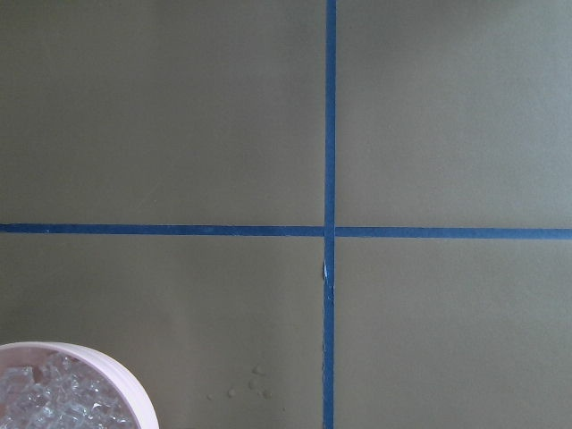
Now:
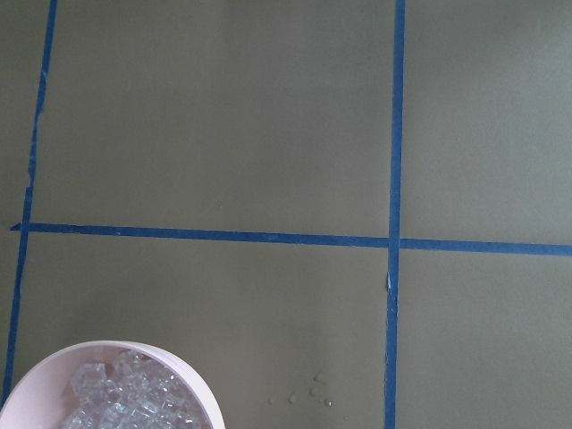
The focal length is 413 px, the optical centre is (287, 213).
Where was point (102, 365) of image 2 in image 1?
[30, 368]
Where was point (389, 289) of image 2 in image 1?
[325, 277]
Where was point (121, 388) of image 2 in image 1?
[49, 391]
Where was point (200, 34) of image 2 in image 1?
[129, 22]
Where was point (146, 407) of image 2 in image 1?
[76, 409]
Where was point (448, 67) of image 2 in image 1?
[379, 55]
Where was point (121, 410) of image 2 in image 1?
[50, 414]
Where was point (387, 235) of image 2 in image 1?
[322, 224]
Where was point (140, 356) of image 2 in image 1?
[69, 358]
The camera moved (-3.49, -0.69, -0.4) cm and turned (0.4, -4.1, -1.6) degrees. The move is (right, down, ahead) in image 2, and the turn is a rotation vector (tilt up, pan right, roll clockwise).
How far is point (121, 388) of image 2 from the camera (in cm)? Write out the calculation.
In image 1: (49, 391)
Lens distortion: small
Without the rotation = (49, 391) rotated by (-0.4, 4.1, 1.6) degrees = (82, 382)
Disparity in x = 82 − 121 = -39 px
Pixels from centre = 82 − 287 = -205 px
Depth = (focal length × move right − pixels from centre × move ahead) ÷ disparity = (413 × (-3.49) − (-205) × (-0.4)) ÷ (-39) = (-1441.37 − 82) ÷ (-39) = -1523.37 ÷ (-39) = 39.1 cm
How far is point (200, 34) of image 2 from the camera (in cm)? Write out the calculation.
In image 1: (129, 22)
Lens distortion: small
Without the rotation = (129, 22) rotated by (-0.4, 4.1, 1.6) degrees = (168, 26)
Disparity in x = 168 − 200 = -32 px
Pixels from centre = 168 − 287 = -119 px
Depth = (focal length × move right − pixels from centre × move ahead) ÷ disparity = (413 × (-3.49) − (-119) × (-0.4)) ÷ (-32) = (-1441.37 − 47.6) ÷ (-32) = -1488.97 ÷ (-32) = 46.5 cm
